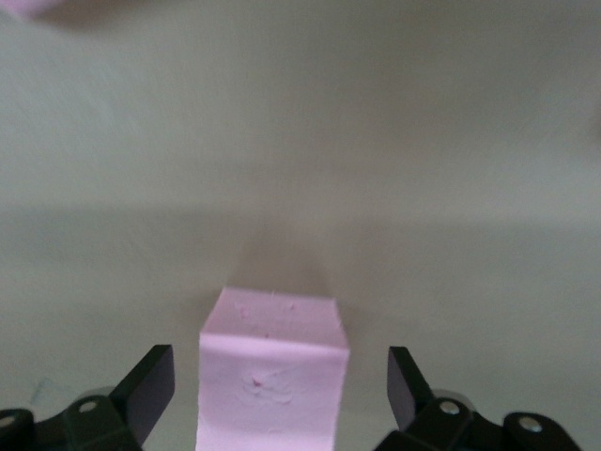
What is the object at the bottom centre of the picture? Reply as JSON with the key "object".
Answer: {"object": "pink block"}
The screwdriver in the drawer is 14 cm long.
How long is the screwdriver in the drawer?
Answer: 14 cm
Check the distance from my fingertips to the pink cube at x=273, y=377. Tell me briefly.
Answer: About 2.0cm straight-line.
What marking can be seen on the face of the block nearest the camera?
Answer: It has a small darker pink spot with scuffed or wrinkled marks around it.
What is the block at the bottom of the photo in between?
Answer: The two black gripper fingers
